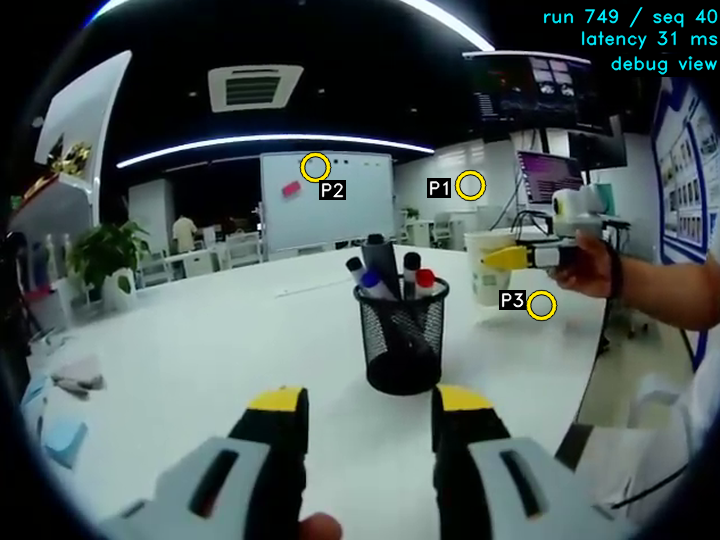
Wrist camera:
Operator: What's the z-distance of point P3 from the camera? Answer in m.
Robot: 0.34 m
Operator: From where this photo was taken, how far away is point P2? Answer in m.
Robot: 1.38 m
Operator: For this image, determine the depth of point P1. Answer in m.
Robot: 4.85 m
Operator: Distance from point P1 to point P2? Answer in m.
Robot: 4.65 m
